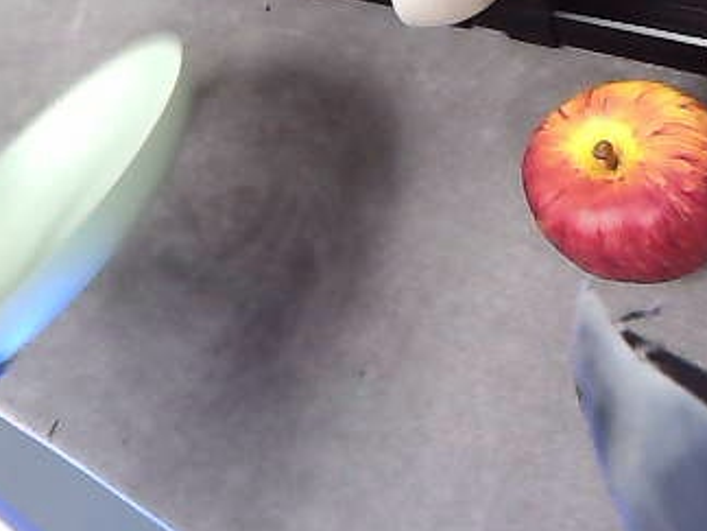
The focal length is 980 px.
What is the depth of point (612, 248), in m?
0.34
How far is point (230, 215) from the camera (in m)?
0.50
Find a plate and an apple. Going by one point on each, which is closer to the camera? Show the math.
Plate: pixel (42, 202), depth ≈ 46.0 cm
Apple: pixel (631, 178), depth ≈ 33.9 cm
Compare the depths: 33.9 < 46.0
Closer to the camera: apple
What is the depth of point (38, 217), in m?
0.46
